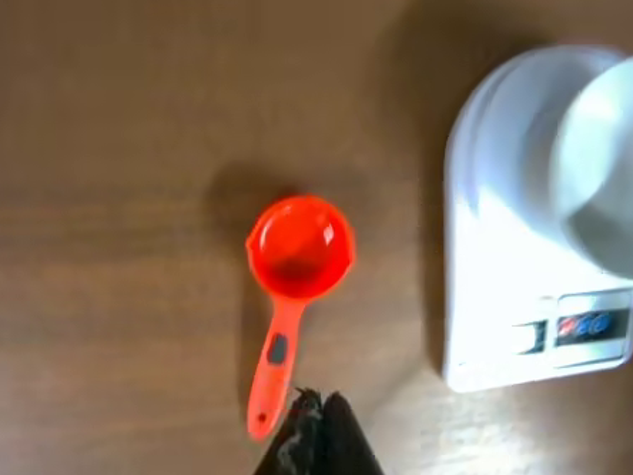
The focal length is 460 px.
axial distance tip to the orange-red scoop (cm) = 19
the white scale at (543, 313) lateral side relative to the gripper = right
required lateral move for the orange-red scoop = left
the white scale approach depth from the gripper tips (cm) = 20
